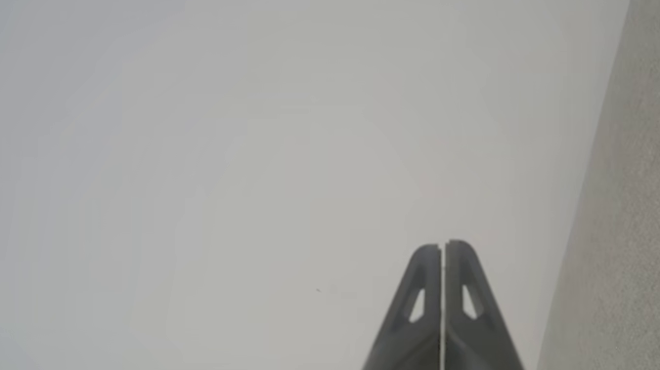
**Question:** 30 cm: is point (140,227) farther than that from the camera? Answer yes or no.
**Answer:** yes

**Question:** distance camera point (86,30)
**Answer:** 49.9 cm

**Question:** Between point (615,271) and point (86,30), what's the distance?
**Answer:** 50.7 cm

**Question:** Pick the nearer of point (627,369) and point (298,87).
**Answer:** point (627,369)

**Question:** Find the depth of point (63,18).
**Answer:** 49.6 cm

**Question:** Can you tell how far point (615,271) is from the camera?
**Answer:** 30.6 cm

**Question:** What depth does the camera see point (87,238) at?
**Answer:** 58.8 cm

